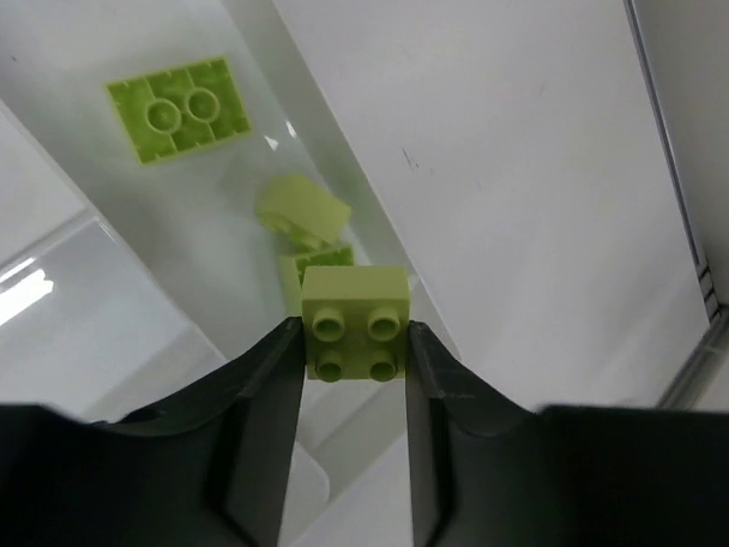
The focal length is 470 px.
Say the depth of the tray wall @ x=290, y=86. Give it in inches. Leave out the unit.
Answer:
8.2
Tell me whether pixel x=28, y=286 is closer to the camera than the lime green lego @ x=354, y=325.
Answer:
No.
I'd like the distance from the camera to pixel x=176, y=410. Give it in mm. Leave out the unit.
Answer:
76
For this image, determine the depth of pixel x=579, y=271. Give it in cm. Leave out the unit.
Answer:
35.7
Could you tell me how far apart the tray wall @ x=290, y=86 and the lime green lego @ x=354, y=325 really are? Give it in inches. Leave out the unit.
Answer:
4.8
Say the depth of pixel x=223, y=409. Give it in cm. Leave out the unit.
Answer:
7.7
